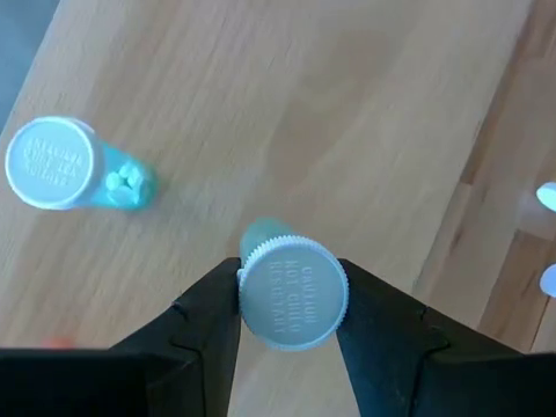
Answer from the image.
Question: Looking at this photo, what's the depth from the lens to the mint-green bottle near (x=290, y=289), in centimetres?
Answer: 8.8

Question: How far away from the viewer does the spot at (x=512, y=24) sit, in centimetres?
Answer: 16.0

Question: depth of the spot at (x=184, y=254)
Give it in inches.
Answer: 6.3

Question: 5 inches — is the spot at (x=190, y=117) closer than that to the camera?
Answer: nope

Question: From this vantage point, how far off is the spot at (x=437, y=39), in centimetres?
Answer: 16.1

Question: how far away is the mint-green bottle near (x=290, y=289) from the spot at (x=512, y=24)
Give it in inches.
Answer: 6.0

